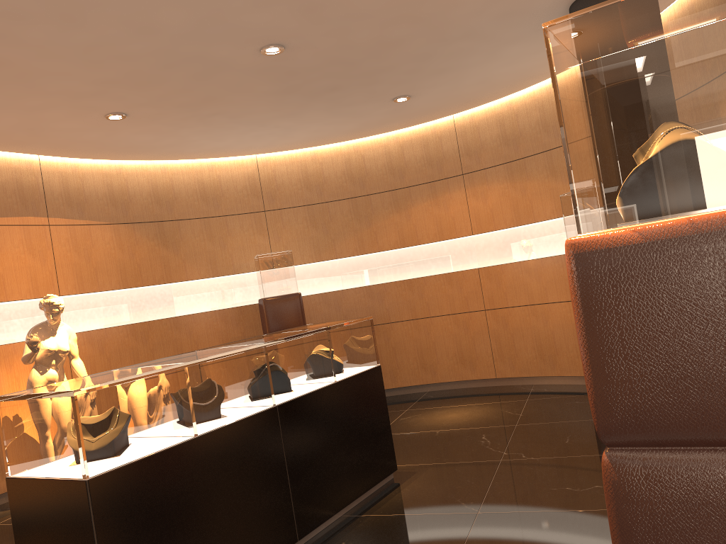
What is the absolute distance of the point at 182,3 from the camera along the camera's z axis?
12.4ft

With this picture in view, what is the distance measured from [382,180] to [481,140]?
1.35 metres

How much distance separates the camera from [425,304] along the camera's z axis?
25.9ft

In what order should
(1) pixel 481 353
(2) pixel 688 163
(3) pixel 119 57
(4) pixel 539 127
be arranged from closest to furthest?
(2) pixel 688 163
(3) pixel 119 57
(4) pixel 539 127
(1) pixel 481 353

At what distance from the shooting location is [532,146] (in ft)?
23.0

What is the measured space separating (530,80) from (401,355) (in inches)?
142

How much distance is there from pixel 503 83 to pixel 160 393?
5.02 meters

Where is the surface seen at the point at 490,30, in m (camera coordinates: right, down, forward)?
(1.02, -1.93, 5.01)

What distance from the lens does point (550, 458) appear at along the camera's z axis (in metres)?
4.58

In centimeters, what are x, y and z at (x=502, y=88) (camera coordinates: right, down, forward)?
(149, -197, 672)

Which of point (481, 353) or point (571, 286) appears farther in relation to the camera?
point (481, 353)

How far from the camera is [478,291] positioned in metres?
7.61

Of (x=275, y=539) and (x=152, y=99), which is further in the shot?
(x=152, y=99)

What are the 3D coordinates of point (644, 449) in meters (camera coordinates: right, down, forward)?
(0.62, 0.39, 1.39)

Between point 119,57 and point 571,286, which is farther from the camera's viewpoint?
point 119,57

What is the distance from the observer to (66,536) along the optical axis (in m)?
2.69

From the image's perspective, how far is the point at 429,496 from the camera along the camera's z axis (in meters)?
4.20

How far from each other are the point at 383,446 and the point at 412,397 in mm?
3225

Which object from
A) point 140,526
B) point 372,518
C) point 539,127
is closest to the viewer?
point 140,526

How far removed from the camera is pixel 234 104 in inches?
229

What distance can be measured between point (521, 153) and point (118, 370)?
5222 millimetres

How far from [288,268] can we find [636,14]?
6080 mm

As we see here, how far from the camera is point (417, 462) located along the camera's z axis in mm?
5019
